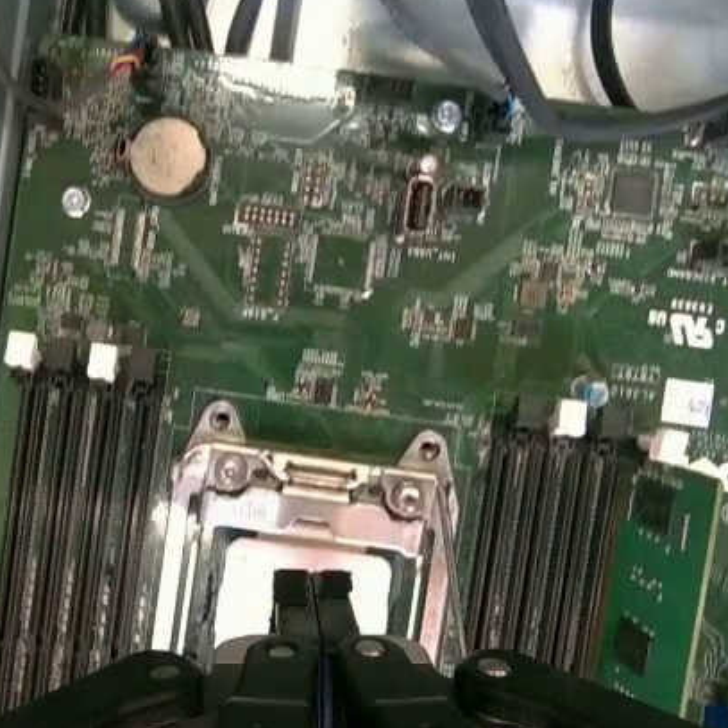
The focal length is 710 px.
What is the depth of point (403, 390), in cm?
18.8
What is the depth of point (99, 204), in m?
0.189
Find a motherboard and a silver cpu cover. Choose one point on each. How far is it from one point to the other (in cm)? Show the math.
Motherboard: at (428, 347), depth ≈ 18.8 cm
Silver cpu cover: at (258, 508), depth ≈ 18.2 cm
Gap across the image ≈ 6.1 cm
Depth gap = 18.8 − 18.2 = 0.6 cm
Distance = √(gap across the image² + depth gap²) = √(6.1² + 0.6²) = 6.1 cm
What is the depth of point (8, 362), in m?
0.172
